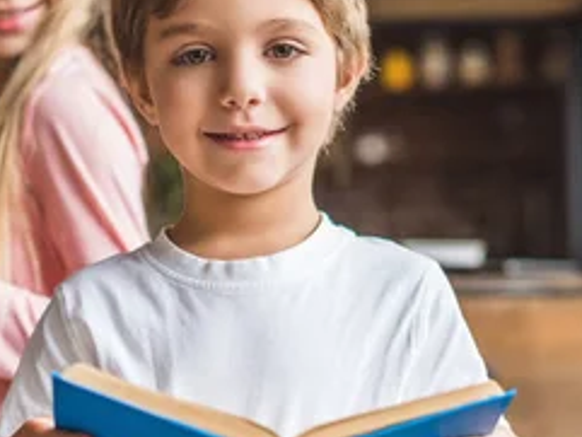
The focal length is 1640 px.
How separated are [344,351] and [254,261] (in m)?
0.08

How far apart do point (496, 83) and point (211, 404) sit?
6255 millimetres

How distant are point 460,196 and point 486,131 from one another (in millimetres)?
315

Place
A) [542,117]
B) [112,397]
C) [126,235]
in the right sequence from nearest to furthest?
[112,397] → [126,235] → [542,117]

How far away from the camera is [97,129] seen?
55.4 inches

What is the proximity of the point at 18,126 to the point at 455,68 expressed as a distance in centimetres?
596

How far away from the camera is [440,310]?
108 cm

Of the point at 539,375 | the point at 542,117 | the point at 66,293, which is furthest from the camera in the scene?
the point at 542,117

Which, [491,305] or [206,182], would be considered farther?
[491,305]

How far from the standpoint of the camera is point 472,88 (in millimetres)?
7264

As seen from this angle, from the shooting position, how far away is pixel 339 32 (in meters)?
1.09

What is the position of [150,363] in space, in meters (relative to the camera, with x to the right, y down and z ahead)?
(-0.09, 0.09, 1.05)

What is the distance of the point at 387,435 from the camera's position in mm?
914

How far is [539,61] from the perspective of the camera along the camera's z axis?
7.20 metres

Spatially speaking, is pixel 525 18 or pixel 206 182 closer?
pixel 206 182

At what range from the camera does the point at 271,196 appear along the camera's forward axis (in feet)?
3.58

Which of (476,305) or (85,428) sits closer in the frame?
(85,428)

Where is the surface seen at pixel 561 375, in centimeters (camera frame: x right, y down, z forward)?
(37, 22, 227)

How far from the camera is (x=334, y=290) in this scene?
1068 mm

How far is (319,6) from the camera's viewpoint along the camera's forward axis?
107 centimetres

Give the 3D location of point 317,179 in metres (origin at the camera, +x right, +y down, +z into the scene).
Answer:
(0.12, -0.17, 7.36)

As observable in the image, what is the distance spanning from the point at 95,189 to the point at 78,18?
0.18m

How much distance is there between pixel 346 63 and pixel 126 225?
13.3 inches
